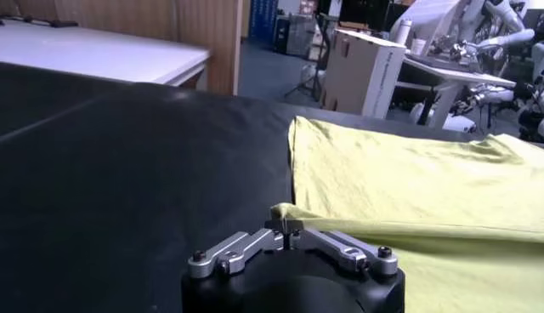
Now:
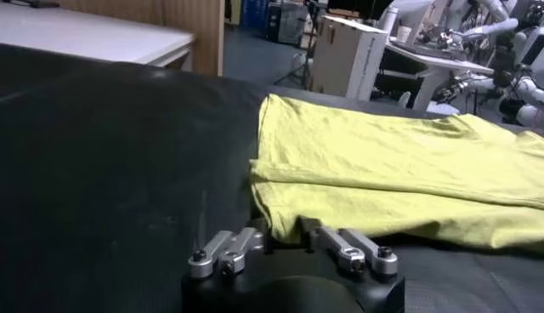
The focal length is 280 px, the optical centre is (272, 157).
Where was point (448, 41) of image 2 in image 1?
[461, 52]
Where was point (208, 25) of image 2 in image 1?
[224, 40]
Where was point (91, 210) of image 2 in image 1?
[123, 261]
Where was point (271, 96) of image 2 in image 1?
[298, 118]
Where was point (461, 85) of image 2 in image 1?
[477, 97]
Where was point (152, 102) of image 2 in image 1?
[177, 127]
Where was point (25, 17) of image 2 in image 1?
[45, 37]
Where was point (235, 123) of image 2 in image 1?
[265, 150]
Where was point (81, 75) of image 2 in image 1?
[103, 98]
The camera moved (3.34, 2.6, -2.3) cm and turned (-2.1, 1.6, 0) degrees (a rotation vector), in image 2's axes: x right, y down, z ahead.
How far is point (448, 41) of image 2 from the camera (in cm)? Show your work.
Match in image 1: (461, 52)
Lens distortion: small
Corrected for the turn = (461, 52) rotated by (2.1, -1.6, 0) degrees = (452, 42)
Parallax in x = 452 - 448 = 4 px, too small to triangulate
Depth by eye: about 253.2 cm
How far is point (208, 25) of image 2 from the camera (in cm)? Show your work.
Match in image 1: (224, 40)
Lens distortion: small
Corrected for the turn = (224, 40) rotated by (2.1, -1.6, 0) degrees = (215, 27)
Parallax in x = 215 - 208 = 7 px, too small to triangulate
Depth by eye: about 106.6 cm
